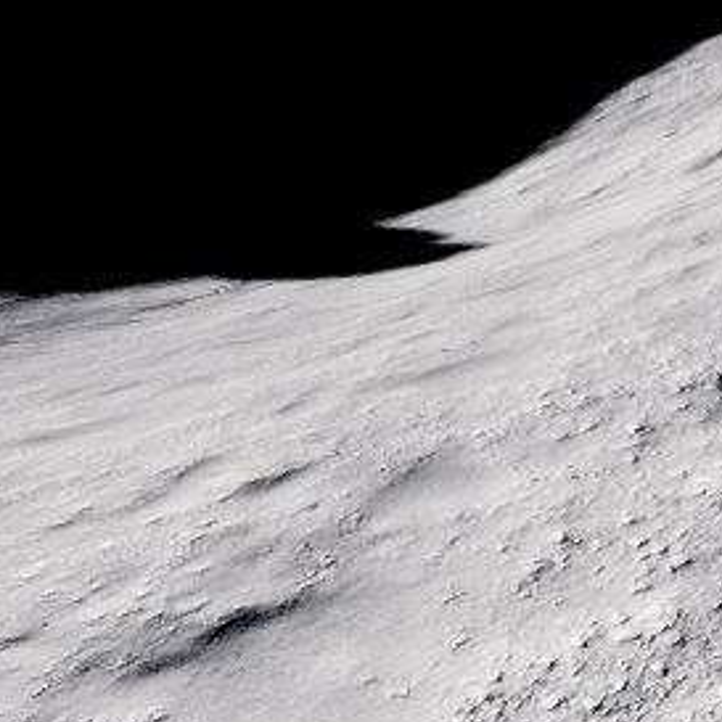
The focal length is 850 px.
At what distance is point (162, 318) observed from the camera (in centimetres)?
1909

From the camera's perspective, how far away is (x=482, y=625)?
12.2 ft

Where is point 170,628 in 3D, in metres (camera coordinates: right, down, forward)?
(-0.91, 1.28, 4.49)

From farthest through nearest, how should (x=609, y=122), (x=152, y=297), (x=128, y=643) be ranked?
(x=609, y=122) > (x=152, y=297) > (x=128, y=643)

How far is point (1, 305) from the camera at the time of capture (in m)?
23.7

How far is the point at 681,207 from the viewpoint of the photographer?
1415 cm

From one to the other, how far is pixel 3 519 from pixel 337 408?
2.73 m

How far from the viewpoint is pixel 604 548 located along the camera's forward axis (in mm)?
3986

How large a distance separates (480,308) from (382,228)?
571 inches

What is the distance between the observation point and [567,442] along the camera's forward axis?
212 inches

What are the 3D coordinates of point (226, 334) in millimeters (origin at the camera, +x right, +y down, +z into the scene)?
(-2207, -523, 14564)

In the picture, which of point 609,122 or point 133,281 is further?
point 609,122

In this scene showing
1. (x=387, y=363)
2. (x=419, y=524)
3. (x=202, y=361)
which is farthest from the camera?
(x=202, y=361)

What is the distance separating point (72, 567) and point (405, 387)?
3.27 meters

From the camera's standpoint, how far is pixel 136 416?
9607mm

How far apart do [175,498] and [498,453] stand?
7.82ft

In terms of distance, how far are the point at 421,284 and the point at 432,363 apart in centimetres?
665

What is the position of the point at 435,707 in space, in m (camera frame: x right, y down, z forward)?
(0.29, 1.26, 3.32)

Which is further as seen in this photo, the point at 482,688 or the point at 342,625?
the point at 342,625

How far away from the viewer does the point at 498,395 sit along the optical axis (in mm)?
6844

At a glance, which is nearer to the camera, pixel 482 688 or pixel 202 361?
pixel 482 688

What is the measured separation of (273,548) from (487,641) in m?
1.79

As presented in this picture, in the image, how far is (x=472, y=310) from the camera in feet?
36.0
